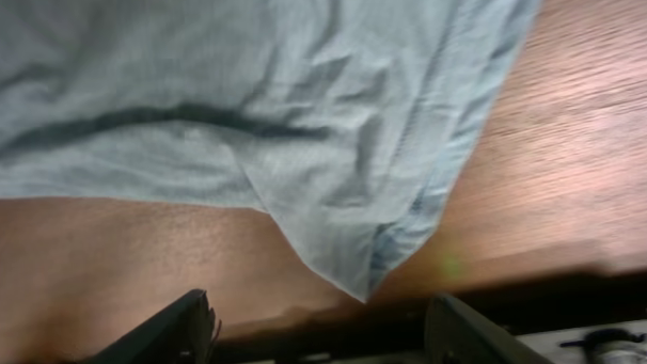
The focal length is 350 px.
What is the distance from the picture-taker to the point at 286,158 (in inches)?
7.10

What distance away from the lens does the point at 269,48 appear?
154 mm

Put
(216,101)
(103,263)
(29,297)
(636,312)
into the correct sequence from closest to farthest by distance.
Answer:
(216,101) < (636,312) < (103,263) < (29,297)

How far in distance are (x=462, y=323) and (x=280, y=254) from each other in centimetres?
16.6

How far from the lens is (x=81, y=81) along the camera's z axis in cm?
17.1

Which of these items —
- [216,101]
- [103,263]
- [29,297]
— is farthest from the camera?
[29,297]

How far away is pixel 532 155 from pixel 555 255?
76 millimetres

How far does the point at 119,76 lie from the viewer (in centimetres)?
16.8

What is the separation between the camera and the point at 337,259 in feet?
0.683

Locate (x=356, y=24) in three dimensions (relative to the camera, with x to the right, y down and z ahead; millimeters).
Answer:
(14, -66, 145)

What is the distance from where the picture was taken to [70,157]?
0.194 metres

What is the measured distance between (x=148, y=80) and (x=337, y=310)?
195 millimetres

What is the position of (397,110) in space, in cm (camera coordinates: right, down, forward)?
(3.5, -3.4, 16.4)

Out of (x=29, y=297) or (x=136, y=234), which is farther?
(x=29, y=297)

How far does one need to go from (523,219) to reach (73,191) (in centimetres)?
26.8

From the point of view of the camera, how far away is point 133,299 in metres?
0.273

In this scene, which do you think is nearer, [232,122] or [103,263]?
[232,122]

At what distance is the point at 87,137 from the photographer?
18.6cm

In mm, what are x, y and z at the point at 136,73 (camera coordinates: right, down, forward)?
(-91, -53, 166)

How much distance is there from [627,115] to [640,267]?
0.106 metres

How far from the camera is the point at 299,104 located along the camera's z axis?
168 mm

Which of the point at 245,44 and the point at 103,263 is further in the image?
the point at 103,263

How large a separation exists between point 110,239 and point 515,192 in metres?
0.259
